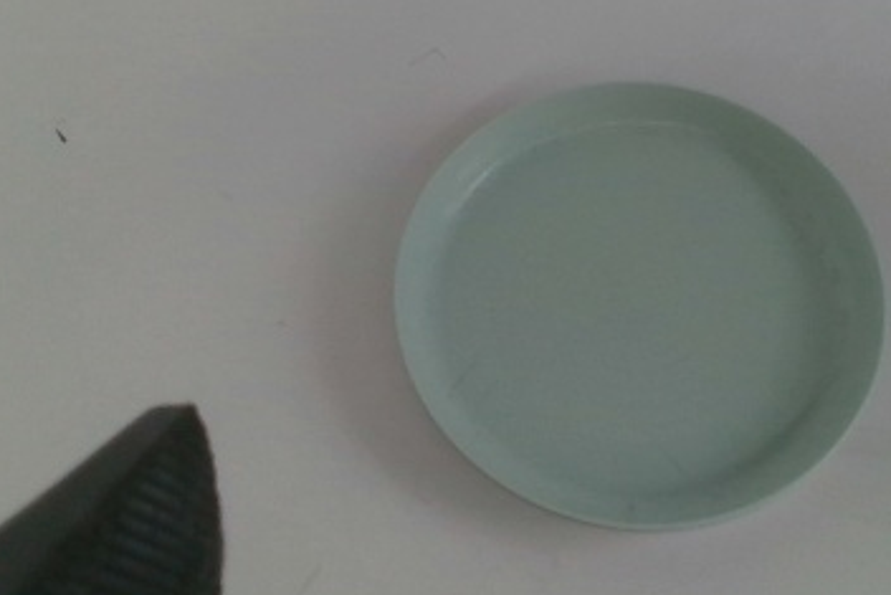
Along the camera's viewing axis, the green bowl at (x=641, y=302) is 46.7 centimeters out.
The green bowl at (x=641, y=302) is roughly 19.4 centimeters across.
